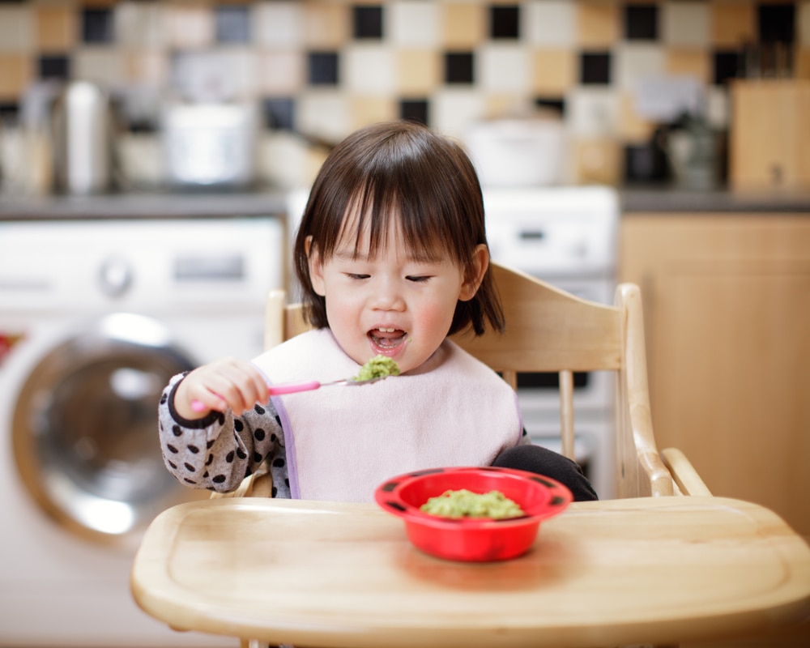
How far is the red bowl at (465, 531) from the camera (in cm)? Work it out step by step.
Endpoints: (375, 498), (573, 498)
Real span ≈ 16.0 cm
Span in pixels = 573 − 375 = 198 px
Focal length ≈ 930 px
Depth = focal length × real span / span in pixels = 930 × 16.0 / 198 = 75.2 cm
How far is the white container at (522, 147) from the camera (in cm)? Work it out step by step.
Endpoints: (465, 145), (567, 145)
Real span ≈ 25.4 cm
Span in pixels = 567 − 465 = 102 px
Depth = focal length × real span / span in pixels = 930 × 25.4 / 102 = 231.6 cm
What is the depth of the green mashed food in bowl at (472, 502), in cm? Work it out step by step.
Endpoints: (420, 509), (524, 512)
Real span ≈ 8.6 cm
Span in pixels = √((524 − 420)² + (512 − 509)²) = 104 px
Depth = focal length × real span / span in pixels = 930 × 8.6 / 104 = 76.9 cm
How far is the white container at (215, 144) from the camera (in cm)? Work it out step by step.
Endpoints: (164, 144), (255, 144)
Real span ≈ 23.7 cm
Span in pixels = 255 − 164 = 91 px
Depth = focal length × real span / span in pixels = 930 × 23.7 / 91 = 242.2 cm
